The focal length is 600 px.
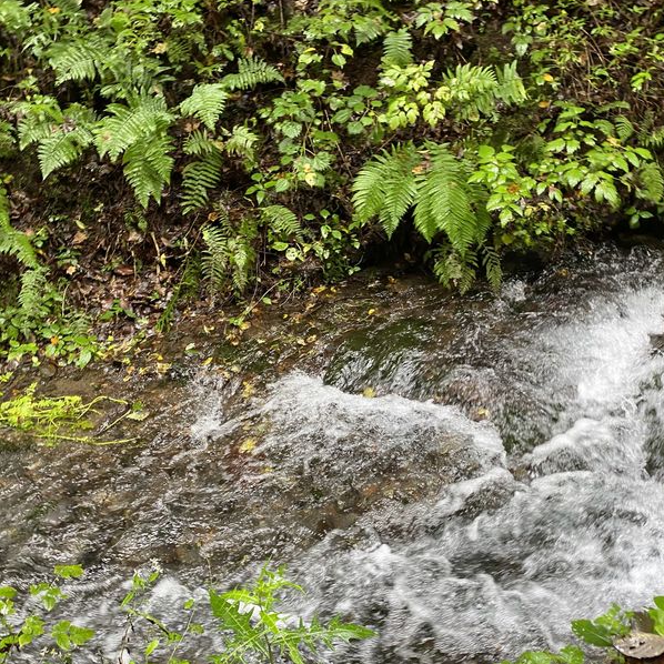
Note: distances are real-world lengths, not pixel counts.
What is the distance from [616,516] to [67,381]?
4187 millimetres

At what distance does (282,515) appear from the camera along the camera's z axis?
3582 millimetres

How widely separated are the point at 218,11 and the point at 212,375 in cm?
329

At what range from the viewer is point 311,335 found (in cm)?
486

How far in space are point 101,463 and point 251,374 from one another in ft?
4.08

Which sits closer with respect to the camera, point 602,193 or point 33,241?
point 602,193

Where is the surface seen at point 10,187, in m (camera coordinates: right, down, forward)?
(-3.06, -1.38, 5.69)

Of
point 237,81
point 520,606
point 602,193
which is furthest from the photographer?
point 237,81

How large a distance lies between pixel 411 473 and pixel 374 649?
1126 millimetres

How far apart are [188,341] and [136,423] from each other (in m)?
0.88

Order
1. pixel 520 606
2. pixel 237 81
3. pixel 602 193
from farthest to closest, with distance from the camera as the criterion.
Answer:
pixel 237 81, pixel 602 193, pixel 520 606

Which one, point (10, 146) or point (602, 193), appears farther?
point (10, 146)

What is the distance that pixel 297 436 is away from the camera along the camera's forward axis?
4092 mm

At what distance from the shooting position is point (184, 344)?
5025 mm

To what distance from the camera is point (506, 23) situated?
5.23 metres

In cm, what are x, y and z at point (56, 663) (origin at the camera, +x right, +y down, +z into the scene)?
(-131, 158, 285)

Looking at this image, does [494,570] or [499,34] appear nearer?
[494,570]

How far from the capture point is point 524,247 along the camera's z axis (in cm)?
495

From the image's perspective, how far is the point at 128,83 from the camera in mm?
5228

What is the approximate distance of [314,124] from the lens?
205 inches

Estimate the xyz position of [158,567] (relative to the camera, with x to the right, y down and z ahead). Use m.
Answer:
(-0.97, 1.32, 3.34)

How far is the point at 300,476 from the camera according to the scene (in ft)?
12.5

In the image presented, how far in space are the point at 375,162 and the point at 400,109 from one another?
1.73 feet
